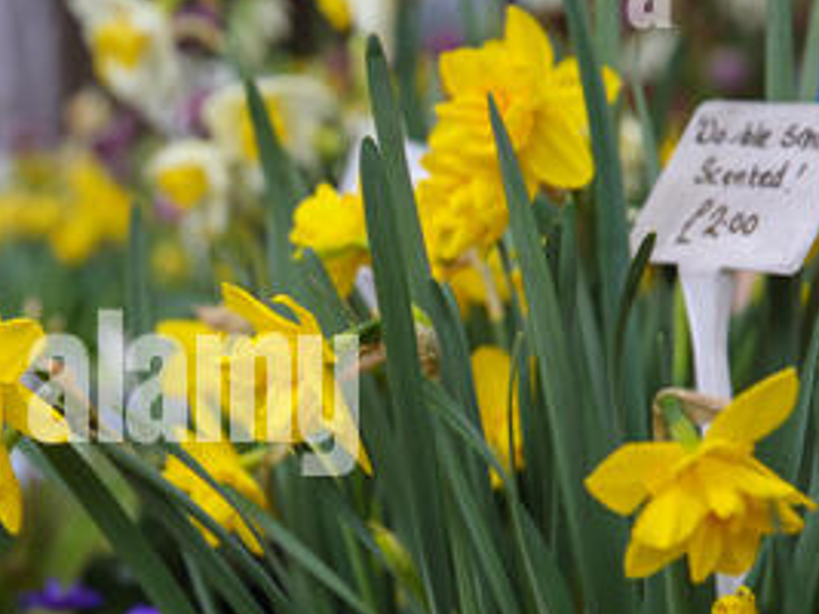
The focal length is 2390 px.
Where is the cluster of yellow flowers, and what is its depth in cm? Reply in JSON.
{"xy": [253, 397], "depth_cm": 51.4}
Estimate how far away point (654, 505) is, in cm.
48.0
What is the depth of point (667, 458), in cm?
48.4
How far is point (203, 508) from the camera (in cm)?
56.2
